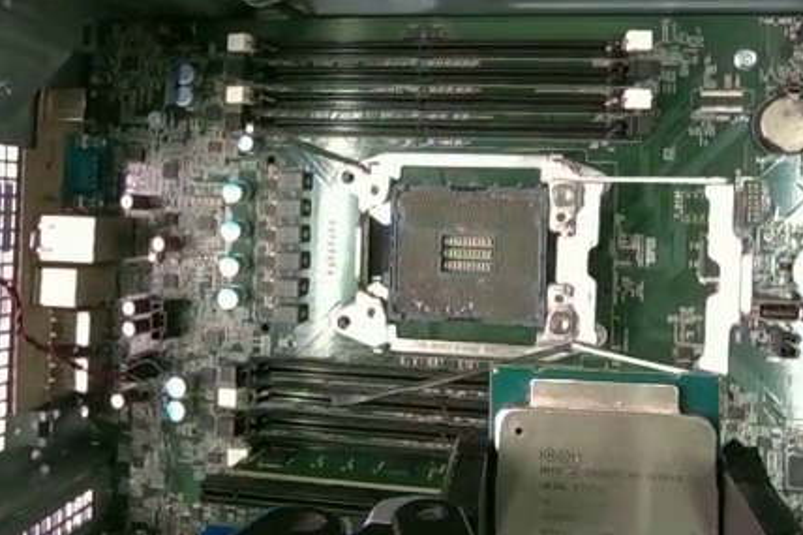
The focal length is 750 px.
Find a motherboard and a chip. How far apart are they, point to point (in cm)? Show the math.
Motherboard: pixel (378, 207), depth ≈ 23.8 cm
Chip: pixel (469, 246), depth ≈ 23.1 cm
Difference across the image ≈ 3.1 cm
Depth difference = 23.8 - 23.1 = 0.7 cm
Total distance = sqrt(difference across the image^2 + depth difference^2) = sqrt(3.1^2 + 0.7^2) = 3.2 cm
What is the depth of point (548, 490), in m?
0.149
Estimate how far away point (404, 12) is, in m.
0.238
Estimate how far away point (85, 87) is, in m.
0.248
